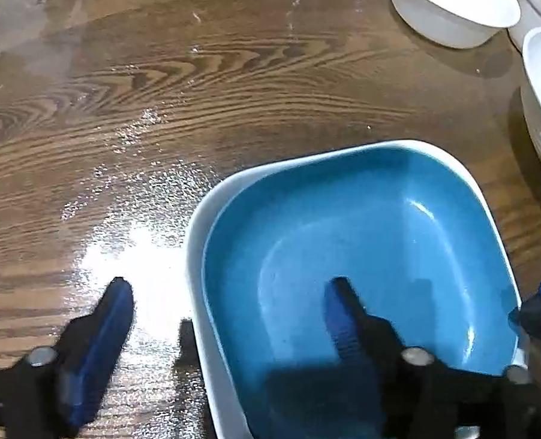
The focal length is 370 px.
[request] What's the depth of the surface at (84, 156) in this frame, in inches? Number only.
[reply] 7.6
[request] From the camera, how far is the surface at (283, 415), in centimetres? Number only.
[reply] 14.1
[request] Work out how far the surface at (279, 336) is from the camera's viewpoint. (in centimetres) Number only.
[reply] 15.4
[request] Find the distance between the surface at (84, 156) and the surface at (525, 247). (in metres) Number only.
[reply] 0.272
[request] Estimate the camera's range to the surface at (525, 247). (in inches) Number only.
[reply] 7.3
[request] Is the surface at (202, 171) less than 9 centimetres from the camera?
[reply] No
